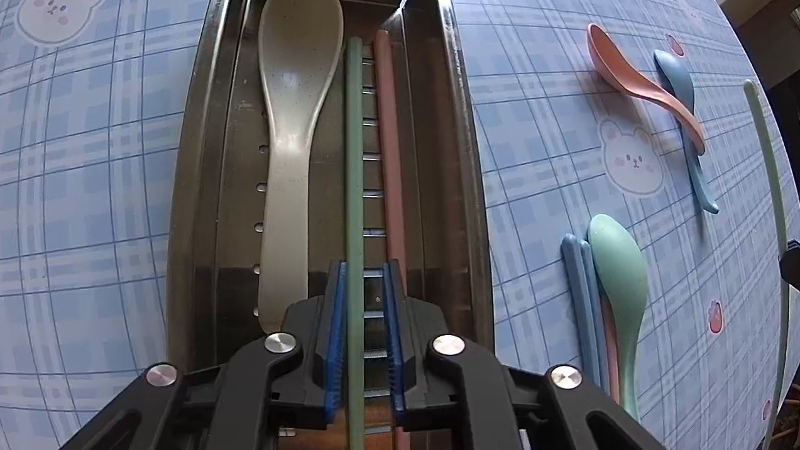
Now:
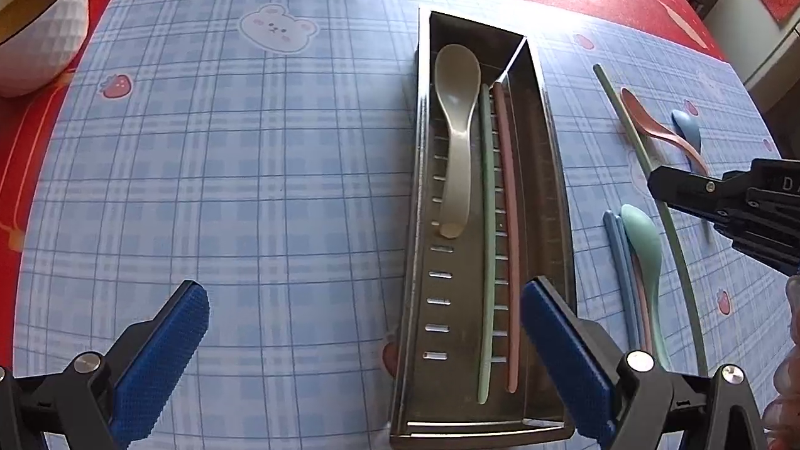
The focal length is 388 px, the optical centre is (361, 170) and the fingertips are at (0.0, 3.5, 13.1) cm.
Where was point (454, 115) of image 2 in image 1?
[284, 110]
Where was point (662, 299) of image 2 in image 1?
[640, 346]
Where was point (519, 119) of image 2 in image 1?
[418, 90]
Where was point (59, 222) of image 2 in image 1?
out of view
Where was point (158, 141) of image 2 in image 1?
out of view
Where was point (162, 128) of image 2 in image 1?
out of view
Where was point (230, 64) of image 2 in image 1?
out of view
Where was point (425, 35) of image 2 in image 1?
out of view
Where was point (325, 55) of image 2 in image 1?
[108, 34]
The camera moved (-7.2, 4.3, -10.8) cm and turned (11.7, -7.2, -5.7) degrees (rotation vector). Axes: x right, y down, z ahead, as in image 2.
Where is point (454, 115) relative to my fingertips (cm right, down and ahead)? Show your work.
Match in image 1: (284, 110)
Lens distortion: small
Corrected for the turn = (284, 110) rotated by (-11.7, 7.2, 5.7) degrees = (337, 185)
Shift in x = 337 - 454 = -117 px
Pixels from centre = 337 - 361 = -24 px
Depth = (focal length · move right - pixels from centre · move ahead) / shift = (388 · (-7.2) - (-24) · (-10.8)) / (-117) = (-2793.6 - 259.2) / (-117) = -3052.8 / (-117) = 26.1 cm
Right of the camera ≈ 6.4 cm
Down from the camera ≈ -3.8 cm
From the fingertips = (right, down, depth) - fingertips = (6.4, -3.8, 26.1) - (0.0, 3.5, 13.1) = (6.4, -7.3, 13.0) cm
Would the fingertips close on that exact spot? no
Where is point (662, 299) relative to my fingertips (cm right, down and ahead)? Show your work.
Match in image 1: (640, 346)
Lens distortion: too large to triangulate
Depth by eye ≈ 22.3 cm
Right of the camera ≈ 23.6 cm
Down from the camera ≈ 10.1 cm
From the fingertips = (right, down, depth) - fingertips = (23.6, 10.1, 22.3) - (0.0, 3.5, 13.1) = (23.6, 6.6, 9.2) cm
Would the fingertips close on that exact spot? no
